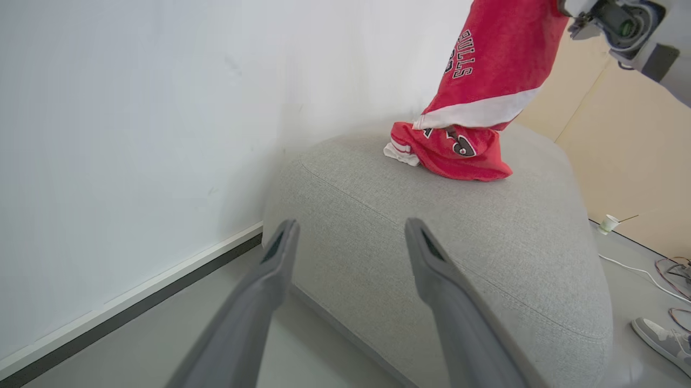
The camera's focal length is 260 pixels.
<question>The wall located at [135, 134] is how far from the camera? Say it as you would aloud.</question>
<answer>Thirty-four centimetres.</answer>
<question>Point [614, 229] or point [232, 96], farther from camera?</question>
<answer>Point [614, 229].</answer>
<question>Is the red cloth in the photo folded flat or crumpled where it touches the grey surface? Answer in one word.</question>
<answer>Crumpled</answer>
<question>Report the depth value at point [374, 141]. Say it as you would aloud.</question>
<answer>Fifty-one centimetres.</answer>
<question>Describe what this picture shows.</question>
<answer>A gripper's two fingers point toward a large grey padded seat by a white wall, while another robot arm holds a red and white garment with lettering that rests partly on the seat.</answer>
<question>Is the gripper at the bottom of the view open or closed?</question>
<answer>The gripper is open, with a gap between its two fingers.</answer>
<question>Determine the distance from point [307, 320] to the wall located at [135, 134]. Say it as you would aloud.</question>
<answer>Forty-six centimetres.</answer>
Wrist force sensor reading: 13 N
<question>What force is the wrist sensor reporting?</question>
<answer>The wrist sensor is reporting a force of 13 N.</answer>
